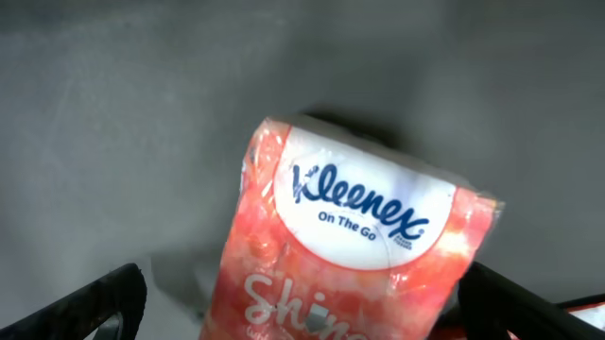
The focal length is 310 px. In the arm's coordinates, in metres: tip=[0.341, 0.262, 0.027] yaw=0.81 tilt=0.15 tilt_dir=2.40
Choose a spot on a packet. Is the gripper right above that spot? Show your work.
Packet: at (360, 228)
Spot straight below the gripper: (300, 278)
Error right in the picture ≈ 0.014 m
Error up in the picture ≈ 0.027 m
Picture right, in the arm's axes = (cos(yaw), sin(yaw)) = (cos(0.81), sin(0.81)) = (0.689, 0.724)
Picture up, in the arm's axes = (-sin(yaw), cos(yaw)) = (-0.724, 0.689)
Move = error right × picture right + error up × picture up = 0.014 × (0.689, 0.724) + 0.027 × (-0.724, 0.689) = (-0.010, 0.029) m
New position = tip + move = (0.341, 0.262) + (-0.010, 0.029) = (0.331, 0.291) m
Length of the move = √((-0.010)² + 0.029²) = 0.031 m
Lined up (within 0.02 m)? 0.031 ≥ 0.02, so no
